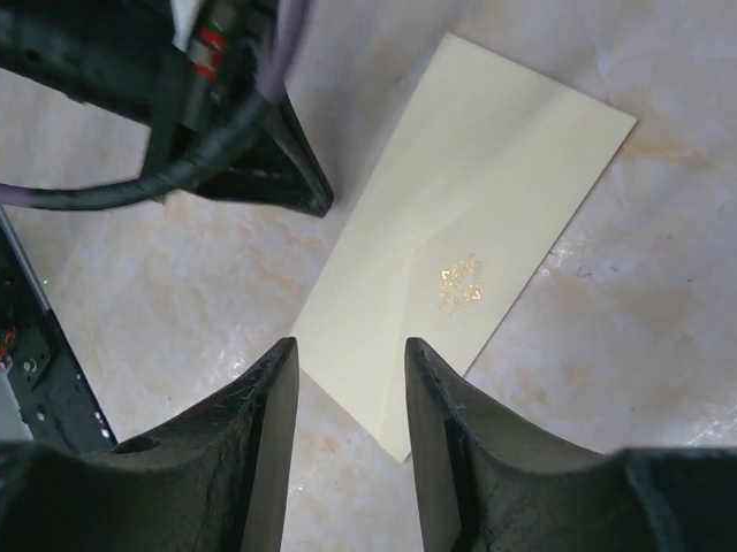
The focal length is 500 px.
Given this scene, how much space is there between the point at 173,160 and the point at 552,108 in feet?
0.604

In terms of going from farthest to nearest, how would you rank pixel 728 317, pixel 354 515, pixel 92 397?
pixel 92 397, pixel 354 515, pixel 728 317

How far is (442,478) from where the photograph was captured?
0.279 ft

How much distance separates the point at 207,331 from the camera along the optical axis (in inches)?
14.94

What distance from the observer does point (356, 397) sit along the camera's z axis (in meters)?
0.312

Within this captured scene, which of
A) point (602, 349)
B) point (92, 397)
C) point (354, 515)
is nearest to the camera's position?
point (602, 349)

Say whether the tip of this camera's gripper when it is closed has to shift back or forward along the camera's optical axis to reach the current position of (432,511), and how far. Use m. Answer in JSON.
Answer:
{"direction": "back", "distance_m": 0.054}

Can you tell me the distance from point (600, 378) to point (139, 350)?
1.184ft

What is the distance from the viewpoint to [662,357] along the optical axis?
0.224m

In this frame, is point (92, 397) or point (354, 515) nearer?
point (354, 515)

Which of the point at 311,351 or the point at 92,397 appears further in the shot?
the point at 92,397

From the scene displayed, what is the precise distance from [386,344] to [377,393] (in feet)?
0.104

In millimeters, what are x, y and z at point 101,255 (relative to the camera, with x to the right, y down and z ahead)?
(-242, -18, 448)

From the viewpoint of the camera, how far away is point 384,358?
0.300m

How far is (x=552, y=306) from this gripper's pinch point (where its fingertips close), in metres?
0.139

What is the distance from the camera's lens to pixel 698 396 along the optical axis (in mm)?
218

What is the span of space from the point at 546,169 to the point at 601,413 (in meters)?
0.122

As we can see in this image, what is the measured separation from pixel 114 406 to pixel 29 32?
34.7 cm

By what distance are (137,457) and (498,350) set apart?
22.4cm

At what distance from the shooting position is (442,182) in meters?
0.275

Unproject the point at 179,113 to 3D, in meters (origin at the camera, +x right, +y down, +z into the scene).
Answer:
(-0.081, -0.070, 0.213)

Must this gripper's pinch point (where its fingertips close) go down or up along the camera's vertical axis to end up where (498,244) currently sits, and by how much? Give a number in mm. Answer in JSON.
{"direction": "up", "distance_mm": 38}

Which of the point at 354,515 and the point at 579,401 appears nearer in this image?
the point at 579,401

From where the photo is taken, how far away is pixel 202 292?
0.380 meters

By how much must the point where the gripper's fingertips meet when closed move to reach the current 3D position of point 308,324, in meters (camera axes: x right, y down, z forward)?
(-0.035, 0.011, 0.180)

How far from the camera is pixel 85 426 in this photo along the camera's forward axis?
1.547 feet

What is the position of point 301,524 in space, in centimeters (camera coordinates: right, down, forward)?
(-4.6, 17.2, 34.0)
